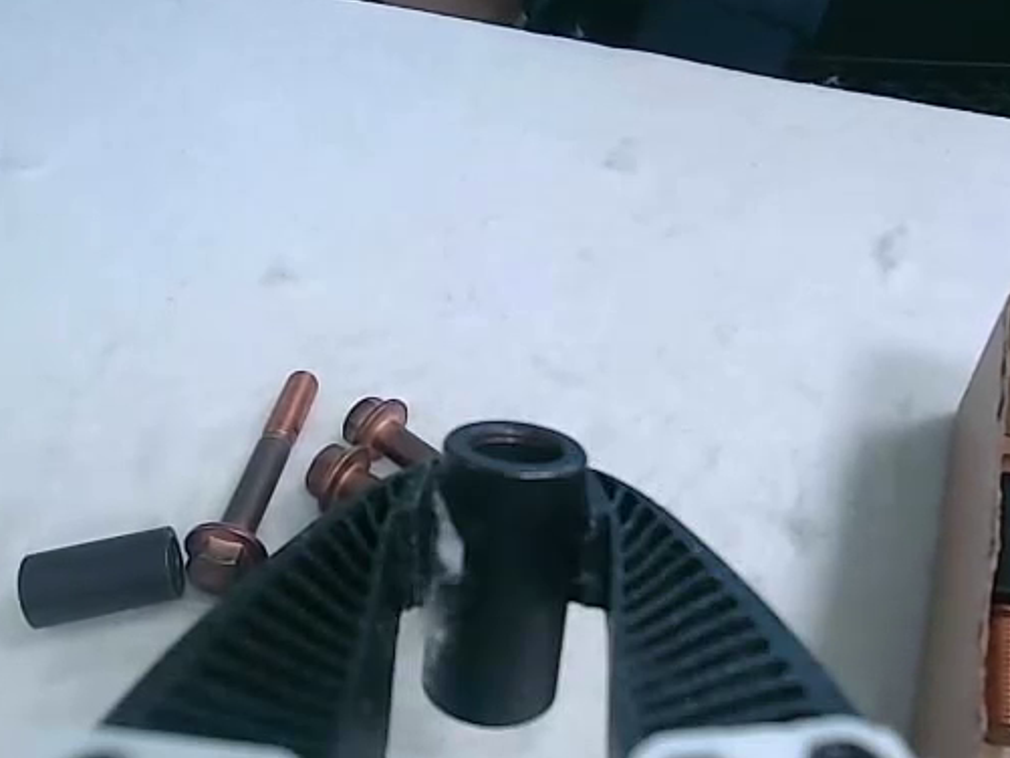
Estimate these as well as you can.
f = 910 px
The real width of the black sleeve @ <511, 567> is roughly 0.8 inches.
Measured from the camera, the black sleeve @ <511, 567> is 4.9 inches away.
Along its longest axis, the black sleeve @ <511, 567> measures 1.7 inches.
